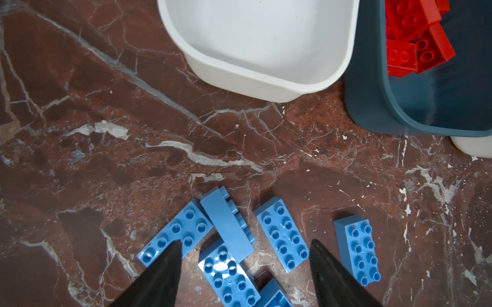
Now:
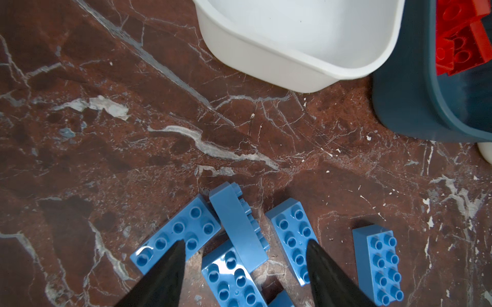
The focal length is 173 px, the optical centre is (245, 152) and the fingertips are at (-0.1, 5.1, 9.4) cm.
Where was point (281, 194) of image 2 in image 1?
[266, 194]
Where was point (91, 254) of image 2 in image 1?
[104, 255]
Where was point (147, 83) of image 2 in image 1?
[143, 106]
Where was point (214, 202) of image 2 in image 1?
[204, 205]
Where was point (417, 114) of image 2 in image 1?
[379, 115]
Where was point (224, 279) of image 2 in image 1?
[218, 270]
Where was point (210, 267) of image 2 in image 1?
[205, 261]
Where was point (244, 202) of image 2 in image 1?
[231, 203]
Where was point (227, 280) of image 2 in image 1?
[221, 271]
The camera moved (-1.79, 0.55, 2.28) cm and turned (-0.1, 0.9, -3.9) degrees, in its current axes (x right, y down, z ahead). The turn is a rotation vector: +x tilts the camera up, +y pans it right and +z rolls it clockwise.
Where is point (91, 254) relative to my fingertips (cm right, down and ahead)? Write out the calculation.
Match in image 1: (104, 255)
Lens distortion: small
Corrected for the turn = (104, 255) rotated by (0.1, -0.9, 3.9) degrees = (93, 246)
Disparity in y = 246 - 254 = -8 px, too small to triangulate
Depth ~ 14.0 cm
Right of the camera ~ -12.5 cm
Down from the camera ~ 7.7 cm
Offset = (right, down, depth) - fingertips = (-12.5, 7.7, 14.0) - (-0.1, 5.1, 9.4) = (-12.4, 2.6, 4.6) cm
Would closing now pinch that exact spot? no
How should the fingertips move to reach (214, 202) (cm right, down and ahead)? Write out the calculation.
Match in image 1: (204, 205)
Lens distortion: small
Corrected for the turn = (204, 205) rotated by (0.1, -0.9, 3.9) degrees = (198, 202)
Disparity in x = 198 - 214 = -16 px
Pixels from centre = 198 - 245 = -47 px
Depth = (focal length * move right - pixels from centre * move ahead) / disparity = (173 * (-1.79) - (-47) * 2.28) / (-16) = (-309.67 - (-107.16)) / (-16) = -202.51 / (-16) = 12.7 cm
Right of the camera ~ -2.2 cm
Down from the camera ~ 3.4 cm
Offset = (right, down, depth) - fingertips = (-2.2, 3.4, 12.7) - (-0.1, 5.1, 9.4) = (-2.1, -1.7, 3.3) cm
Would closing now pinch that exact spot? no
